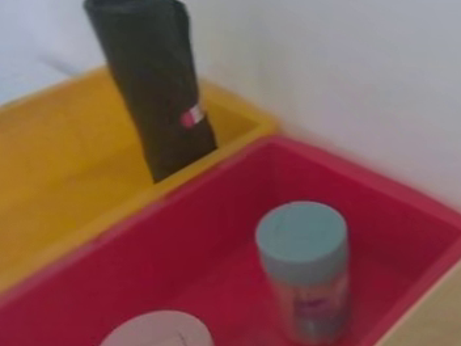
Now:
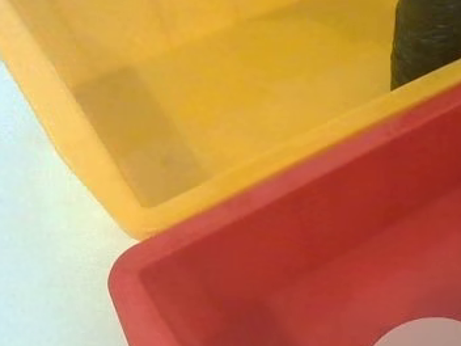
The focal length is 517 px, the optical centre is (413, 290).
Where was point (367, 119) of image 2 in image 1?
[121, 216]
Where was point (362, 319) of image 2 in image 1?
out of view
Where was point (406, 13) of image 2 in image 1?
[146, 148]
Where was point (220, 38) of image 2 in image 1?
[26, 203]
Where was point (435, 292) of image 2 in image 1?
[217, 330]
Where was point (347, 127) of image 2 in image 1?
[106, 224]
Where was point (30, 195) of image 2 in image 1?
out of view
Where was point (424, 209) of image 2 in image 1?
[203, 277]
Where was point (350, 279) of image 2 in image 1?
hidden
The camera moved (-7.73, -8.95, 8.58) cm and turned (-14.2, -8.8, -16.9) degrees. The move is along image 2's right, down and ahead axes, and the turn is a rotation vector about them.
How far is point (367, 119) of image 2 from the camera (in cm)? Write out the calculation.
Same point in image 1: (121, 216)
Lens distortion: small
Corrected for the turn = (121, 216) rotated by (14.2, 8.8, 16.9) degrees = (250, 15)
Disparity in x = 250 - 367 = -117 px
Pixels from centre = 250 - 413 = -163 px
Depth = (focal length · move right - pixels from centre · move ahead) / disparity = (517 · (-7.73) - (-163) · 8.58) / (-117) = (-3996.41 - (-1398.54)) / (-117) = -2597.87 / (-117) = 22.2 cm
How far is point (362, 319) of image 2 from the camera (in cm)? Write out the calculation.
Same point in image 1: out of view, so can't triangulate
Depth by eye ≈ 24.9 cm
